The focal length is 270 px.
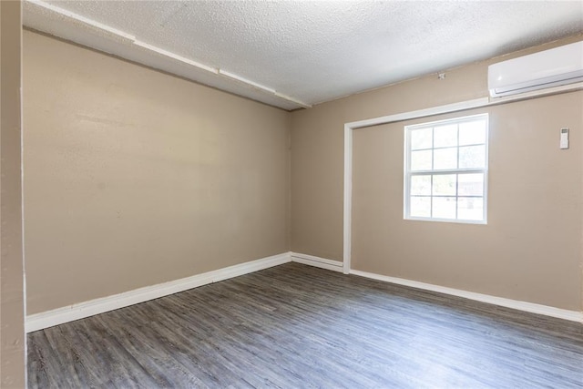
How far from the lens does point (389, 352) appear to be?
211cm

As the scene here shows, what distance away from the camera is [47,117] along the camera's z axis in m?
2.45

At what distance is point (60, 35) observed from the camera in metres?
2.45

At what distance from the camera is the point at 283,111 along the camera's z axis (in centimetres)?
478

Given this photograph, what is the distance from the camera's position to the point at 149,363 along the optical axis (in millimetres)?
1959

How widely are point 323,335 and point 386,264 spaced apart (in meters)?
1.79

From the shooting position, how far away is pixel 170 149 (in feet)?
10.8

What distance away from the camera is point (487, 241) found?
3.01 m

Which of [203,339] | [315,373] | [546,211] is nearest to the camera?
[315,373]

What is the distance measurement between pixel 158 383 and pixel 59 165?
211 centimetres

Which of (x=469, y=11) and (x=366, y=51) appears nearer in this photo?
(x=469, y=11)

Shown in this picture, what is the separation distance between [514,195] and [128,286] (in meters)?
4.20

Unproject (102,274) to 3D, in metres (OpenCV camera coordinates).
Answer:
(-1.92, 0.81, 2.77)

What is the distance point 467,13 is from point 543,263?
8.04ft

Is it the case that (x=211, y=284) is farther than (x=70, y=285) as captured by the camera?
Yes

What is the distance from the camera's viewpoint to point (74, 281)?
8.54 feet

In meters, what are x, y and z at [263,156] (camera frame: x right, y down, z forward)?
(-0.45, -0.62, 4.45)

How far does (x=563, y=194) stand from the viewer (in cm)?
261

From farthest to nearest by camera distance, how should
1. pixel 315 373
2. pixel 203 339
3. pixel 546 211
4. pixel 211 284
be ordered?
pixel 211 284 > pixel 546 211 > pixel 203 339 > pixel 315 373

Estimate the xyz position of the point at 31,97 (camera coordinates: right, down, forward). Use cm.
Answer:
(-225, -84, 237)

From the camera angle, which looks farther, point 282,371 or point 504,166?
point 504,166

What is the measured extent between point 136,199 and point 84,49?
1526 millimetres

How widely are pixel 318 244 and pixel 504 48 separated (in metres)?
3.33
